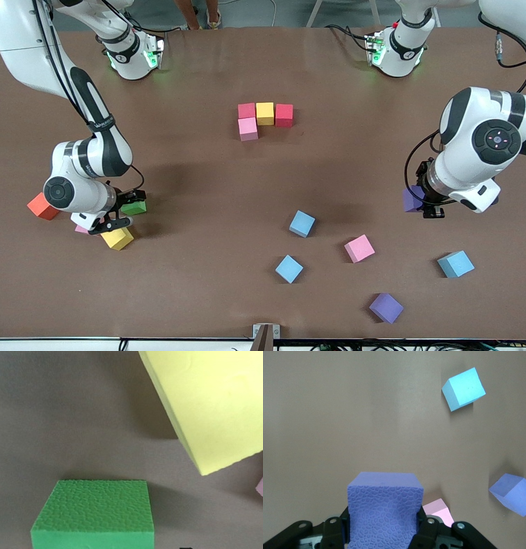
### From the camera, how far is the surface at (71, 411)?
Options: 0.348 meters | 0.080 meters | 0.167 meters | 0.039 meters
0.167 meters

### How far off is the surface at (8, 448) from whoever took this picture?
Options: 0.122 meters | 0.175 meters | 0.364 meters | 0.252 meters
0.175 meters

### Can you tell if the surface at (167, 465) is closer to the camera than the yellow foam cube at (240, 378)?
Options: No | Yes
No

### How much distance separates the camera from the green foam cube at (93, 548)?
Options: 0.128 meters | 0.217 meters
0.128 meters

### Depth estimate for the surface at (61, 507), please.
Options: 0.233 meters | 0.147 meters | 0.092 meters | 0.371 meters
0.147 meters

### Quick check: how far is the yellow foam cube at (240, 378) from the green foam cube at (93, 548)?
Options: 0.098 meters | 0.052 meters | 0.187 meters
0.098 meters

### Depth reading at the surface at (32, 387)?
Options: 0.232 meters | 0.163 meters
0.163 meters

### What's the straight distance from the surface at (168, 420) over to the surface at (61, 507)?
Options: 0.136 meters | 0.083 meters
0.083 meters

